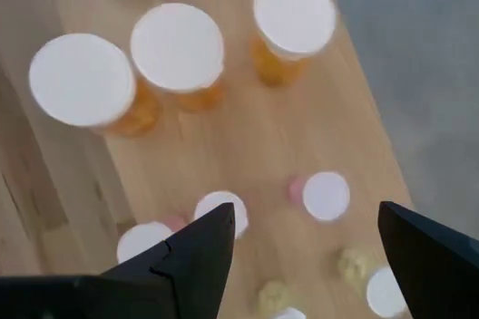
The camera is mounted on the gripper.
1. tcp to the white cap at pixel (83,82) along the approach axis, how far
~0.051 m
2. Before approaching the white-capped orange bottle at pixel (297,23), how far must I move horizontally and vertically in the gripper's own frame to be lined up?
0.004 m left and 0.072 m up
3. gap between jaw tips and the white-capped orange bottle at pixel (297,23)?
~0.106 m
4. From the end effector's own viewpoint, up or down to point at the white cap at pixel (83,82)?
up
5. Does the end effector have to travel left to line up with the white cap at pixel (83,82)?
yes
